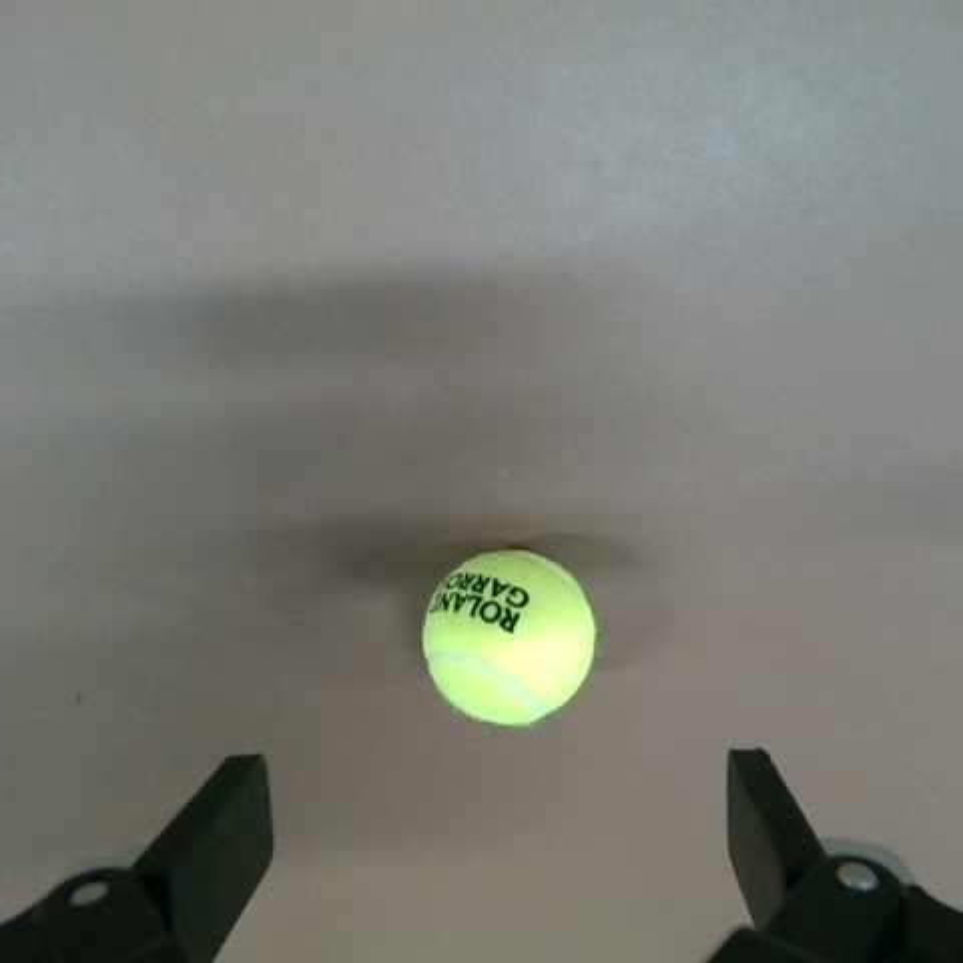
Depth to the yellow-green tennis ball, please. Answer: Roughly 28 cm from the viewpoint.
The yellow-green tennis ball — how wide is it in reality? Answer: 6 cm
